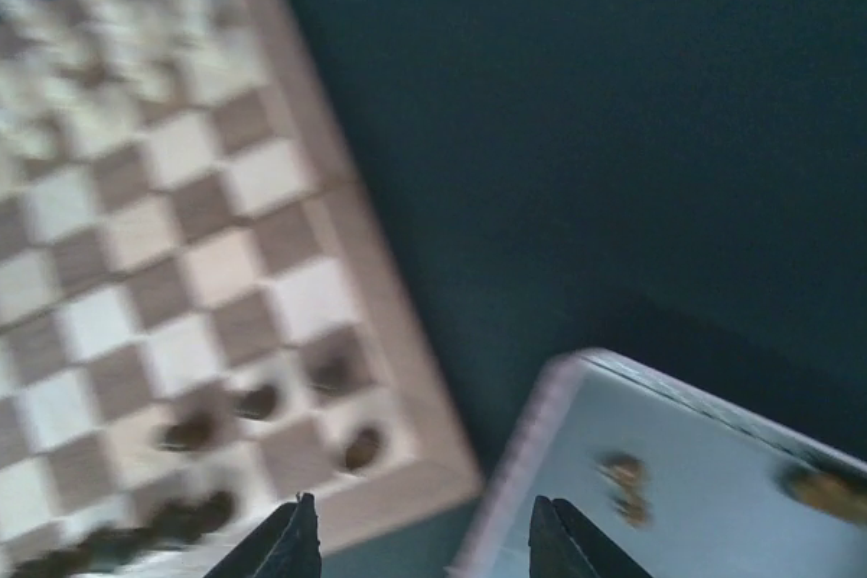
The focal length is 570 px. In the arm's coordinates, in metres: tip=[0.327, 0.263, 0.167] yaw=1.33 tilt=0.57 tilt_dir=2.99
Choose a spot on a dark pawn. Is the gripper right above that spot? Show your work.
Dark pawn: at (188, 437)
Where the gripper would land: (442, 455)
Error right in the picture ≈ -0.107 m
Error up in the picture ≈ 0.007 m
Picture right, in the arm's axes = (cos(yaw), sin(yaw)) = (cos(1.33), sin(1.33)) = (0.238, 0.971)
Picture up, in the arm's axes = (-sin(yaw), cos(yaw)) = (-0.971, 0.238)
Move = error right × picture right + error up × picture up = -0.107 × (0.238, 0.971) + 0.007 × (-0.971, 0.238) = (-0.032, -0.102) m
New position = tip + move = (0.327, 0.263) + (-0.032, -0.102) = (0.295, 0.161) m
Length of the move = √((-0.032)² + (-0.102)²) = 0.107 m
Lined up (within 0.02 m)? 0.107 ≥ 0.02, so no
